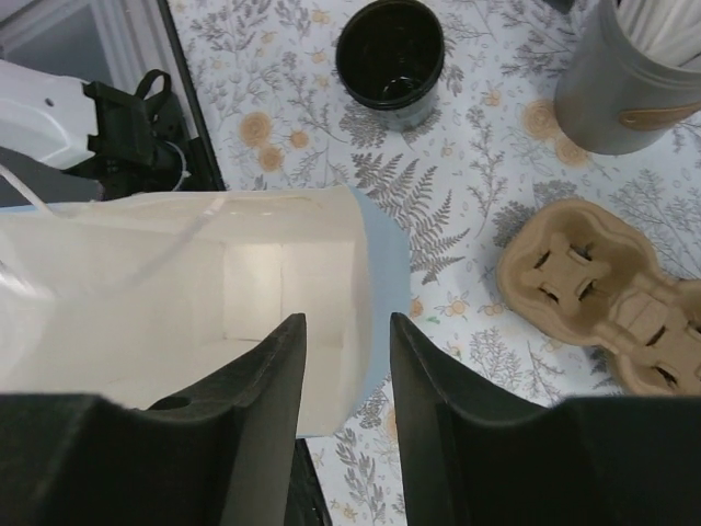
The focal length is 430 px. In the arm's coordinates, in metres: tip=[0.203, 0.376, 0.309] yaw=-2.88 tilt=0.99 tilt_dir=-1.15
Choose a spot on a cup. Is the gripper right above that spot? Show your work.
Cup: pixel (390, 52)
Going straight down, the gripper lands at: (421, 313)
Gap right in the image ≈ -0.019 m
Gap up in the image ≈ 0.242 m
Image right, in the arm's axes = (cos(yaw), sin(yaw)) = (cos(-2.88), sin(-2.88)) = (-0.966, -0.259)
Image up, in the arm's axes = (-sin(yaw), cos(yaw)) = (0.259, -0.966)
Move = gap right * image right + gap up * image up = -0.019 * (-0.966, -0.259) + 0.242 * (0.259, -0.966) = (0.081, -0.229) m
Goal = tip + move = (0.203, 0.376) + (0.081, -0.229) = (0.284, 0.147) m
Length of the move = sqrt(0.081^2 + (-0.229)^2) = 0.243 m
Lined up (within 0.02 m)? 0.243 >= 0.02, so no
